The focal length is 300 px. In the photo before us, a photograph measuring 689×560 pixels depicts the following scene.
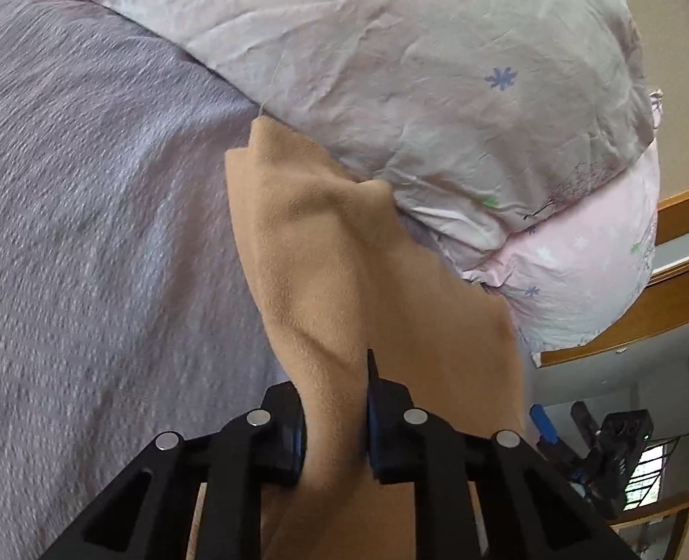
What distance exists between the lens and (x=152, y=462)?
0.179 ft

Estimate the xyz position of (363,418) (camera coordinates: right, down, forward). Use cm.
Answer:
(0.6, 4.4, 8.9)

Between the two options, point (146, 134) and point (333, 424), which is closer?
point (333, 424)

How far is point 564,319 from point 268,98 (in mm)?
532

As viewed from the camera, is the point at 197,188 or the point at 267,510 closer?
the point at 267,510

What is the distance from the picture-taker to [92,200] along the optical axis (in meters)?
0.081

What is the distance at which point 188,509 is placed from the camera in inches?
2.02

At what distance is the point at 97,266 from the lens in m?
0.080

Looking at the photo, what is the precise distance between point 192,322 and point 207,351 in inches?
0.50

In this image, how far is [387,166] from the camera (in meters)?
0.198

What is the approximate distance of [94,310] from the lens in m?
0.076

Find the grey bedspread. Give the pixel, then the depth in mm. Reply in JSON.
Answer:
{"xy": [84, 239], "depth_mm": 78}

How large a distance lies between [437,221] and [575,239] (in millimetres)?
232

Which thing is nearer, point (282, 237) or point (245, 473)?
point (245, 473)

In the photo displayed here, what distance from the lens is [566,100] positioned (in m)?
0.141

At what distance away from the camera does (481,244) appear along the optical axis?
277 millimetres

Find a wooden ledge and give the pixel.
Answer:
(684, 269)

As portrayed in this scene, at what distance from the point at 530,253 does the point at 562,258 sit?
5.0cm

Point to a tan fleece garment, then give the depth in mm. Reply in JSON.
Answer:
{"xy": [340, 269], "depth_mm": 118}

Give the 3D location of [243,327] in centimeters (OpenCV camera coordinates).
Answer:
(-4.3, 2.0, 12.3)
